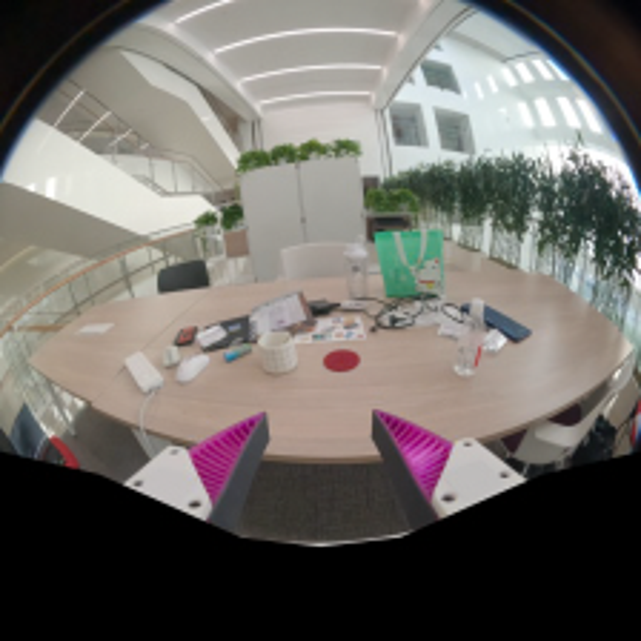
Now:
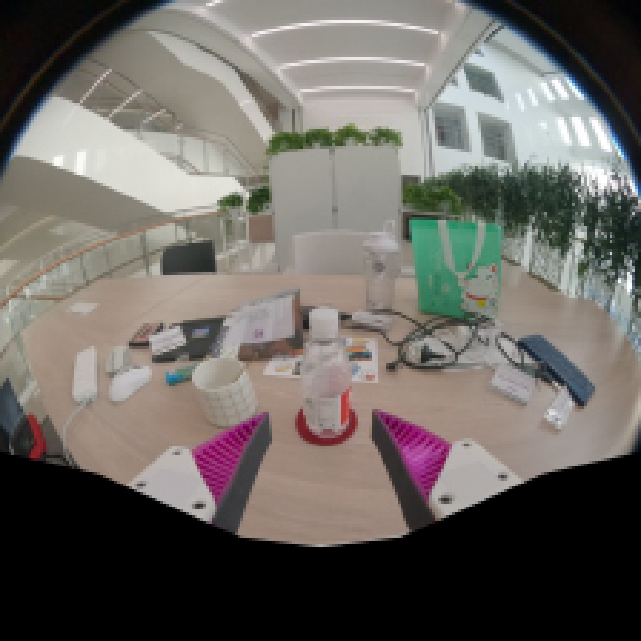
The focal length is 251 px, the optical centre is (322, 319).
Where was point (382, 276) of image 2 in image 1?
[358, 275]
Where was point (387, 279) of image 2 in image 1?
[362, 276]
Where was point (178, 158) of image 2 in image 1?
[149, 181]
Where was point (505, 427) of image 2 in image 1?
[450, 353]
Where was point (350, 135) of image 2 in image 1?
[313, 149]
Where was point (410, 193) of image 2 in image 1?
[371, 198]
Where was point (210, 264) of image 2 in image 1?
[204, 280]
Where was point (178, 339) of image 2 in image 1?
[221, 332]
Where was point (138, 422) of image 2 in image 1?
[213, 387]
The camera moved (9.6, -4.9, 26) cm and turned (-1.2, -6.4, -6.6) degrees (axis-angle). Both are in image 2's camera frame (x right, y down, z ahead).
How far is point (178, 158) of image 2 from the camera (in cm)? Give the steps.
Match in image 1: (149, 181)
Lens distortion: too large to triangulate
Estimated depth ~ 316.9 cm
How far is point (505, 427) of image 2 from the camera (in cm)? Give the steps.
Match in image 1: (450, 353)
Lens distortion: too large to triangulate
Estimated depth ~ 27.4 cm
